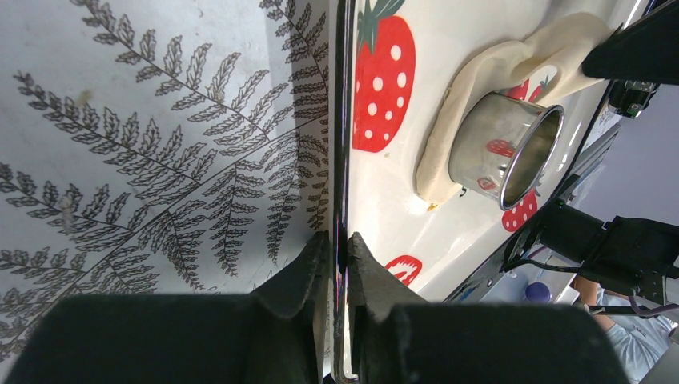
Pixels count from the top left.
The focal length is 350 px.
**Give me the depth of point <204, 131>.**
9.2 centimetres

**Could you estimate how far point <335, 141> is from the camera?**
12.2 centimetres

**In terms of distance to the camera, which is greater: point <388, 238> or point <578, 143>?**
point <578, 143>

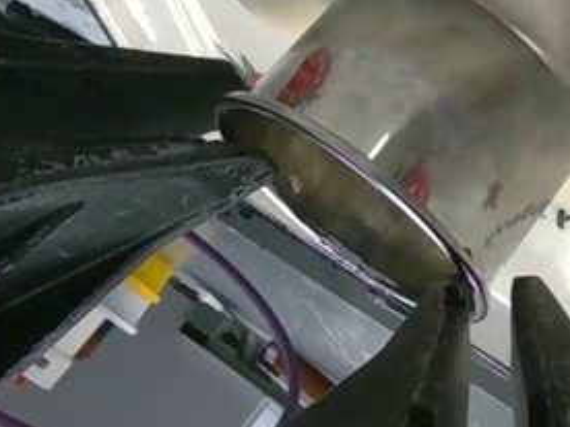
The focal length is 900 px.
**Give me the depth of point <469, 102>.**
14.0 centimetres

**Could you estimate how far point <96, 151> is from the camera?**
15.7 centimetres

**In terms of distance to the camera, which is greater: point <459, 205> or point <540, 258>?**
point <540, 258>

